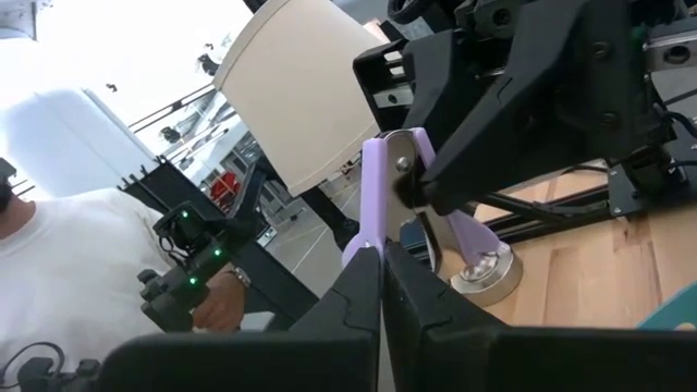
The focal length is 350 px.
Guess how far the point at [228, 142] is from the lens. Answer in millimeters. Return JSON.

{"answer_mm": 5090}

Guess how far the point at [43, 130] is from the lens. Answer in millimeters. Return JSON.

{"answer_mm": 2432}

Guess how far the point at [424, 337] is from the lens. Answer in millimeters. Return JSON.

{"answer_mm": 62}

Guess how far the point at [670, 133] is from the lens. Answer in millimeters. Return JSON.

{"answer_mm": 482}

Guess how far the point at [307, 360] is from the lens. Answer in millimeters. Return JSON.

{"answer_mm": 34}

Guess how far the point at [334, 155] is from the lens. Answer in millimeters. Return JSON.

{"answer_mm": 450}

